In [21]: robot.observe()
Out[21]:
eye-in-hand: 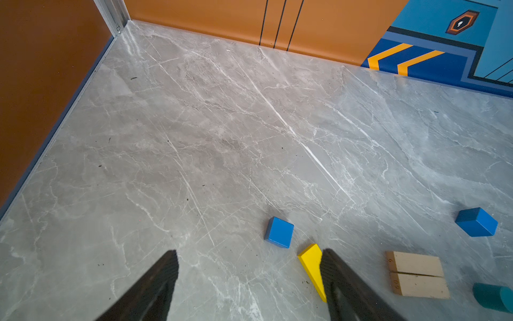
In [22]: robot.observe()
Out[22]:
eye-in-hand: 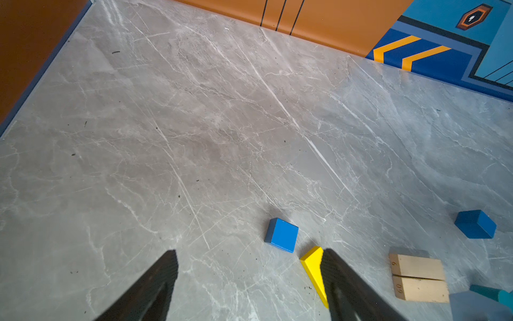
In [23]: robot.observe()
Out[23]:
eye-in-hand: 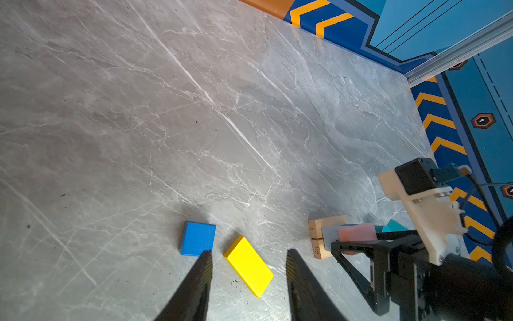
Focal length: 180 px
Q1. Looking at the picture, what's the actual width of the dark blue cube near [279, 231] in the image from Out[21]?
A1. roughly 3.5 cm

